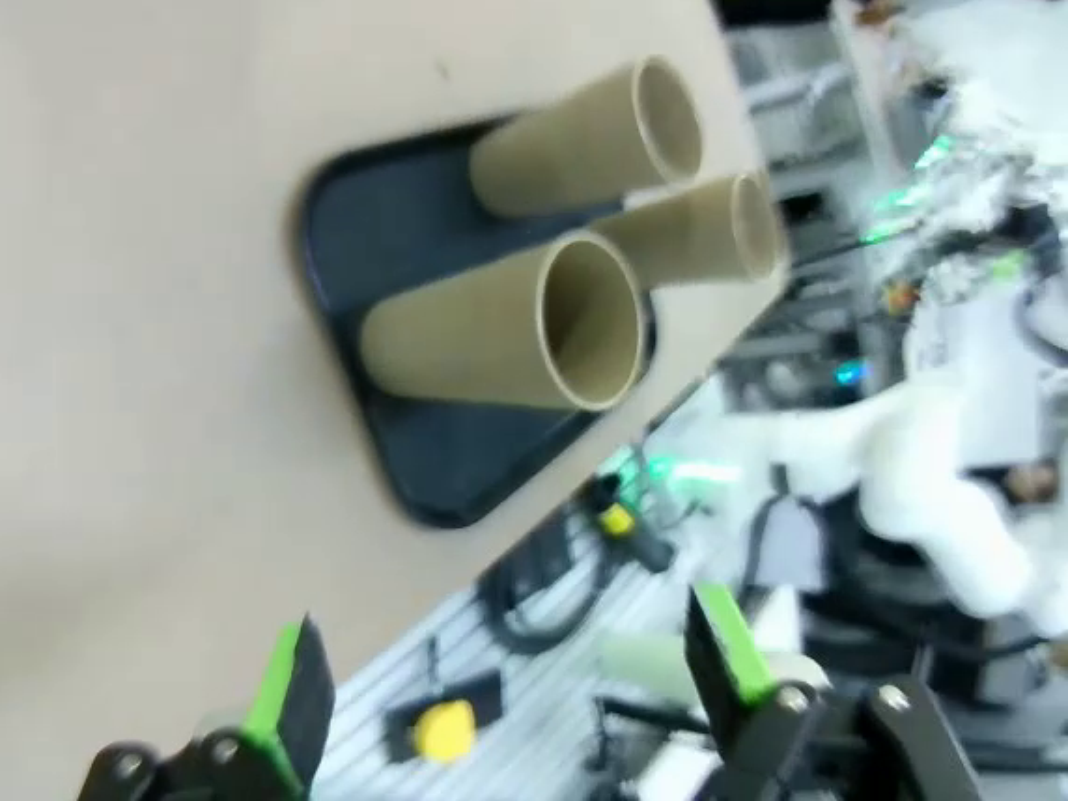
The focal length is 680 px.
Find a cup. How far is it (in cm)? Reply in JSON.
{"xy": [626, 133], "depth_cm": 38.7}
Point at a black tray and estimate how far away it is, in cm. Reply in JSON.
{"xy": [393, 221], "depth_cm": 43.8}
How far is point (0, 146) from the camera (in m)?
0.27
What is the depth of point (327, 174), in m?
0.40
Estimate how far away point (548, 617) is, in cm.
75.8
